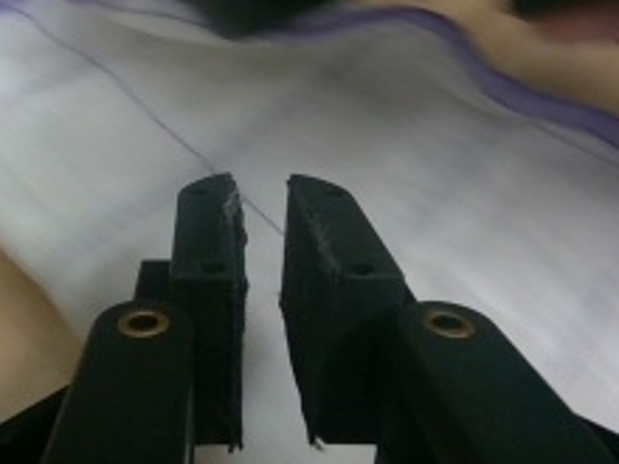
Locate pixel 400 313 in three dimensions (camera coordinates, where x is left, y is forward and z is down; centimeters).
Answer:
(-1.0, 7.3, 0.9)

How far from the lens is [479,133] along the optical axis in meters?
0.19

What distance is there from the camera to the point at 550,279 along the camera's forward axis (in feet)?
0.55

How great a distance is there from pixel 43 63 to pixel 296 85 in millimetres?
73

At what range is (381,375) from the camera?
0.243 ft

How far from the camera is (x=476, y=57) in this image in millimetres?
204

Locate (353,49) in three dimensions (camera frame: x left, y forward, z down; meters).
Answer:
(-0.013, 0.195, -0.058)

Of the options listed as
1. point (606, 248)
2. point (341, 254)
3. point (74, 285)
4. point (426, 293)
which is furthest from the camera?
point (606, 248)

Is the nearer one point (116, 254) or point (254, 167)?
point (116, 254)

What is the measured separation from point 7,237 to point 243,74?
0.08 metres

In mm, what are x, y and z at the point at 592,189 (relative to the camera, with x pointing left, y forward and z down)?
(-79, 188, -12)

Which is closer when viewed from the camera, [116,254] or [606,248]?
[116,254]

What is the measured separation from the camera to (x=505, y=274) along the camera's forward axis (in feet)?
0.54

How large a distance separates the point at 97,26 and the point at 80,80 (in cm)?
2.0

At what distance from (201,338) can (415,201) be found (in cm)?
10.7

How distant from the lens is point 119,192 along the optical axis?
0.14m

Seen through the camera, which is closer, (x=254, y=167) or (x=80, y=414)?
(x=80, y=414)

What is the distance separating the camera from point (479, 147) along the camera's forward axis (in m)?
0.19

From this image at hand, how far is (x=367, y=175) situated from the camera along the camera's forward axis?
17.1cm

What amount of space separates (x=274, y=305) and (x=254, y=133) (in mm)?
55

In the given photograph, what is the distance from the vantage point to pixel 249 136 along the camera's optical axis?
6.60 inches

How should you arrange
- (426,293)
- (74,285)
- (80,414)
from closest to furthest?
(80,414) → (74,285) → (426,293)

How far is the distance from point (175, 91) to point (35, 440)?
0.411 feet
